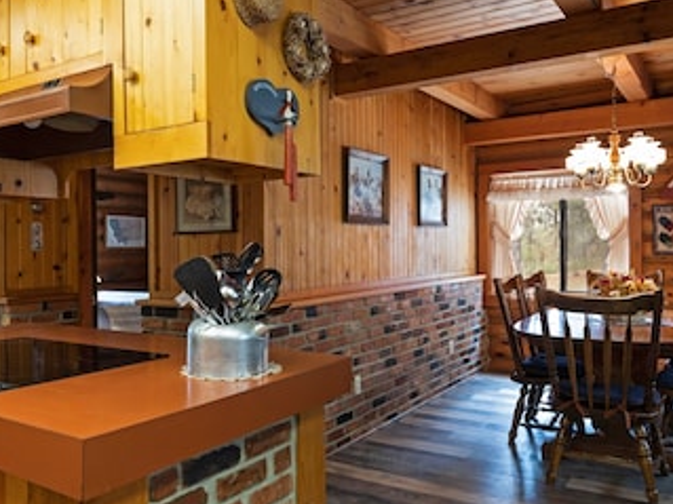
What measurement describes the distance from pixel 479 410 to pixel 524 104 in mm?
2878

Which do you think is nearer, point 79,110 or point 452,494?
point 79,110

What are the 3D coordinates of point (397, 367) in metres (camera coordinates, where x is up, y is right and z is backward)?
(-0.83, 0.42, -4.44)

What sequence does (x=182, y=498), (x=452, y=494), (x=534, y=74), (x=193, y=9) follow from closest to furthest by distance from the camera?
(x=182, y=498) → (x=193, y=9) → (x=452, y=494) → (x=534, y=74)

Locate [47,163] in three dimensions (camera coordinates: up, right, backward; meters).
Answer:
(0.36, -1.19, -2.41)

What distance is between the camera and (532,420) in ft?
13.4

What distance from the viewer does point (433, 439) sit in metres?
3.92

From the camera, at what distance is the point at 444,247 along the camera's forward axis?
558 centimetres

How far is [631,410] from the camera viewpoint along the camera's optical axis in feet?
10.2

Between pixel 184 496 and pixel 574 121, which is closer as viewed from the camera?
pixel 184 496

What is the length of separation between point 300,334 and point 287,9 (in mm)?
1956

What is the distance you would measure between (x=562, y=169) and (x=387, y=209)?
210 centimetres

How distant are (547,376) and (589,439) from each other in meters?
0.37

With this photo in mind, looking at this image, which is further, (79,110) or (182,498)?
(79,110)

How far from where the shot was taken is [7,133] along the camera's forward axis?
2066mm

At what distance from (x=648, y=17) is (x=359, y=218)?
1986mm

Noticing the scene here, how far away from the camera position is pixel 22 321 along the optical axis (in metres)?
3.53

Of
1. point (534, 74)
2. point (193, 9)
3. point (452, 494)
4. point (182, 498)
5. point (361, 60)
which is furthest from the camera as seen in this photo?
point (534, 74)

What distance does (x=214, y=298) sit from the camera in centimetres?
146

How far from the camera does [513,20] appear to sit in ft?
12.2

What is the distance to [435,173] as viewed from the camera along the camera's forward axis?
17.6 feet

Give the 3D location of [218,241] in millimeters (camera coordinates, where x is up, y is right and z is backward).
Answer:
(59, -653, -3280)

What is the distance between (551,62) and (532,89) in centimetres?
241
